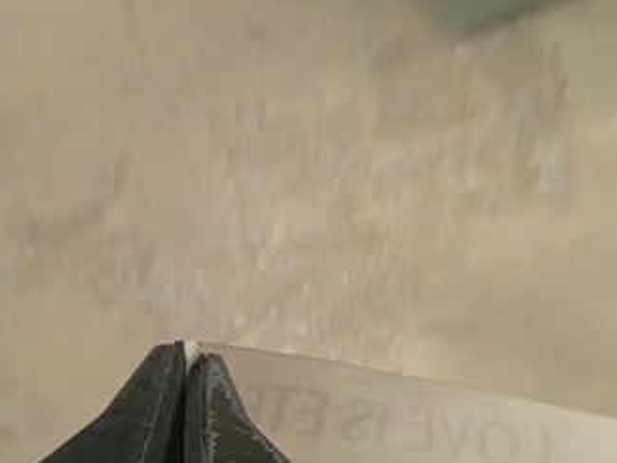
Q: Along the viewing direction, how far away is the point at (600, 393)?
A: approx. 30.7 cm
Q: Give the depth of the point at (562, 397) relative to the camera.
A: approx. 31.0 cm
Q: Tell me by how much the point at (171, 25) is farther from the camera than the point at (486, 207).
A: approx. 5.1 cm
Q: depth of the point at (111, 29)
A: approx. 38.6 cm
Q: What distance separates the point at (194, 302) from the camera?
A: approx. 35.7 cm
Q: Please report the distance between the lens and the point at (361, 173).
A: approx. 34.2 cm
